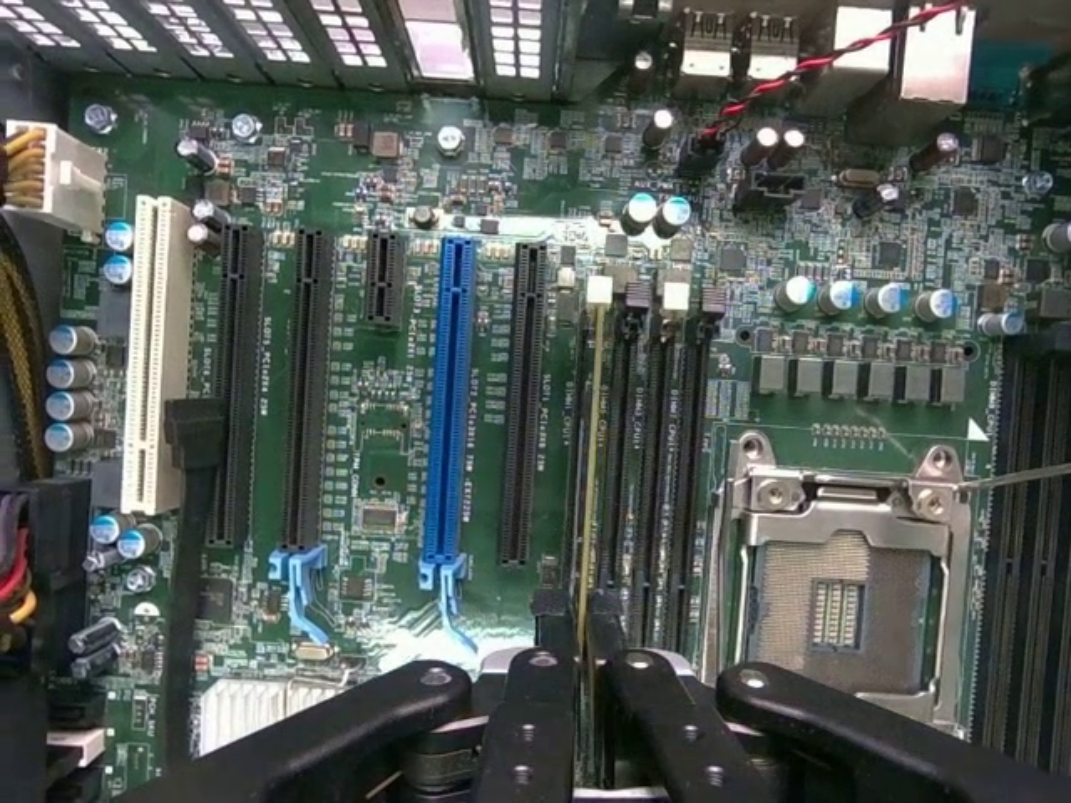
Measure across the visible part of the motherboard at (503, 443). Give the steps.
Physical size ≈ 26.8 cm
Endpoints: (68, 433), (993, 456)
Size in pixels = sqrt((993 - 68)^2 + (456 - 433)^2) = 925 px
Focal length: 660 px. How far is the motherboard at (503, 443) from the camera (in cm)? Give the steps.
Depth = focal length * physical size / size in pixels = 660 * 26.8 / 925 = 19.1 cm
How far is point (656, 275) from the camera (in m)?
0.189
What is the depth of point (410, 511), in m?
0.193
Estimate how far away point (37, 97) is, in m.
0.183
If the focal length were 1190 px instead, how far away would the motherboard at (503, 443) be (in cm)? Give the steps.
Depth = focal length * physical size / size in pixels = 1190 * 26.8 / 925 = 34.5 cm
